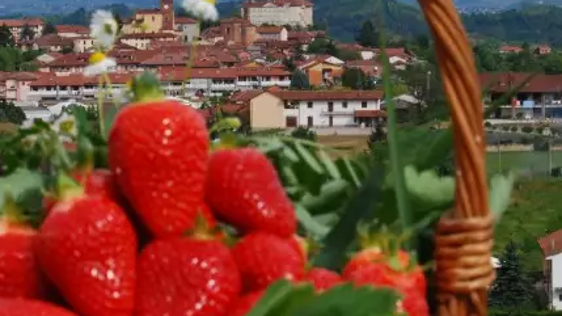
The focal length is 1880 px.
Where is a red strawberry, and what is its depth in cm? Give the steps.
Location: (160, 159)
Opposite edges: (146, 74), (173, 235)
Apparent size = sqrt((173 - 146)^2 + (235 - 74)^2) = 163 px
True size: about 5.3 cm
Distance = focal length * true size / apparent size = 1880 * 5.3 / 163 = 61.1 cm
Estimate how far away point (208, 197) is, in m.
0.628
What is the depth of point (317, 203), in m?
0.678
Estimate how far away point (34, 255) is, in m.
0.611
